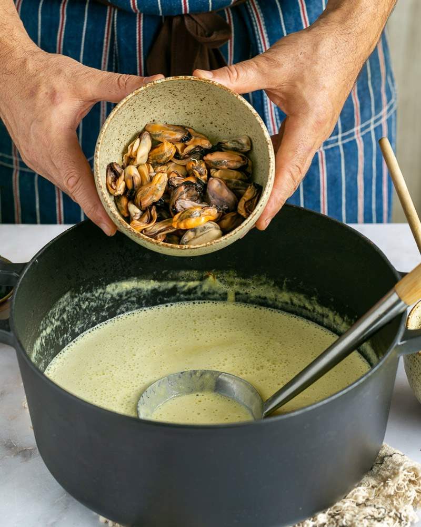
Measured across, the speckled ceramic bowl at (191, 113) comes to 142 mm.
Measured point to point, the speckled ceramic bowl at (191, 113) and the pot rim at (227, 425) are 305 mm apart.
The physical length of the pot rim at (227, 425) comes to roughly 255 mm.
